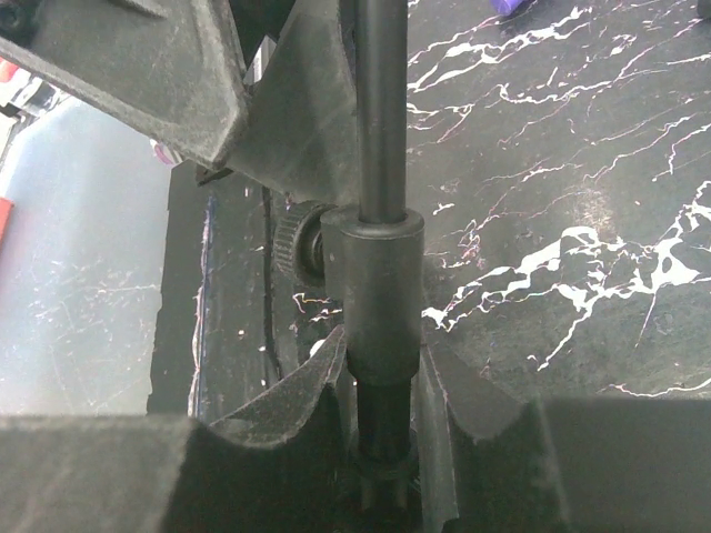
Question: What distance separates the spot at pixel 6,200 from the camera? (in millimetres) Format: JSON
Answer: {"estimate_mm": 751}

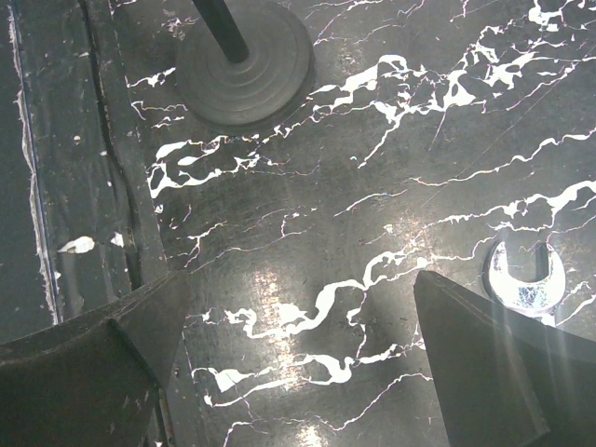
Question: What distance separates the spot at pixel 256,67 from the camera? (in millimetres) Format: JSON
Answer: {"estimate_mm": 316}

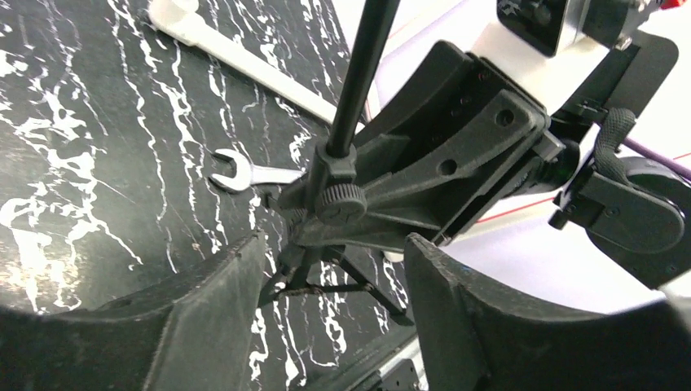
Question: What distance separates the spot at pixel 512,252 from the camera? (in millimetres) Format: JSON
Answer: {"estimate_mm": 572}

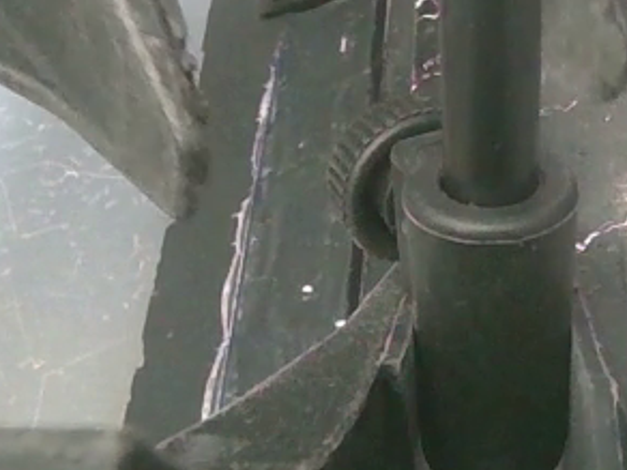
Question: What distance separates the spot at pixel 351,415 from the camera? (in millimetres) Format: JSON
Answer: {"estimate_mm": 88}

